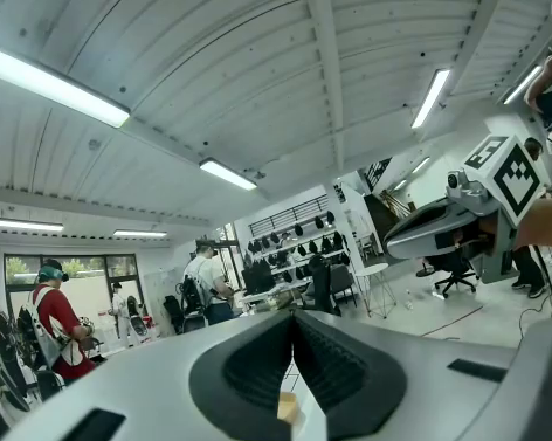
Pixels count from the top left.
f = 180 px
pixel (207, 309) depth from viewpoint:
65 inches
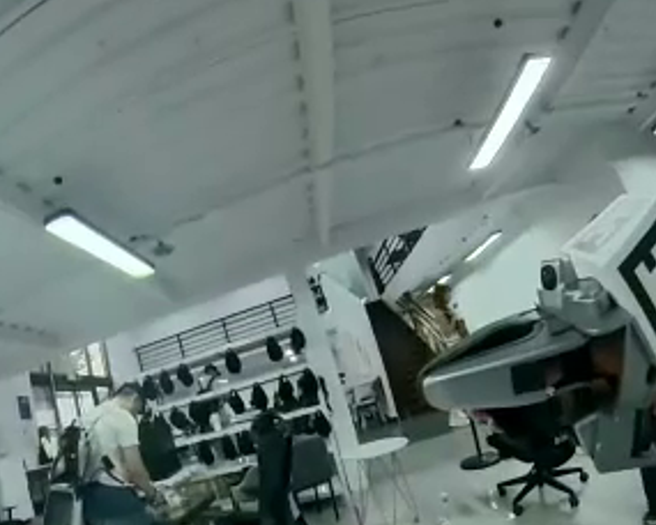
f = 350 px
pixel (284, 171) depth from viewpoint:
118 inches
